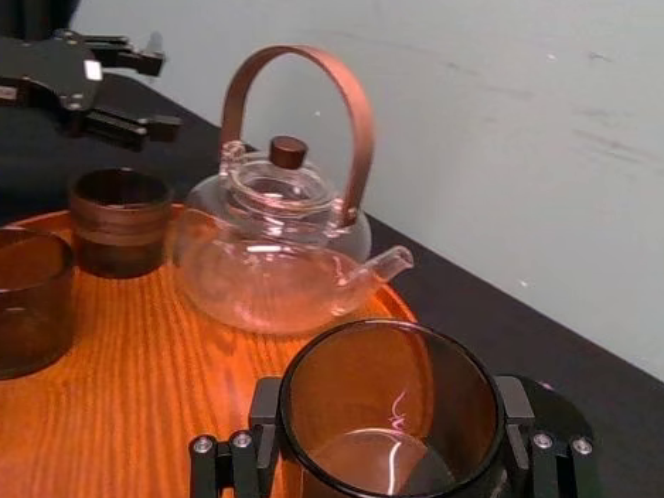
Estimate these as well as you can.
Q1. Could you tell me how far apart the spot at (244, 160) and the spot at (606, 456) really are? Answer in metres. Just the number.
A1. 0.317

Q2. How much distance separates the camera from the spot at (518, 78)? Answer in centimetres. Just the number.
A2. 47.7

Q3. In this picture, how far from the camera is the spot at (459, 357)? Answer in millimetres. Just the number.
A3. 184

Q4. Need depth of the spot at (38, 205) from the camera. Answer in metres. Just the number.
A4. 0.496

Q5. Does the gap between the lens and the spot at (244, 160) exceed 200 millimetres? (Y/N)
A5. Y

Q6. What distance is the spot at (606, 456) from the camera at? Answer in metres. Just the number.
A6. 0.354

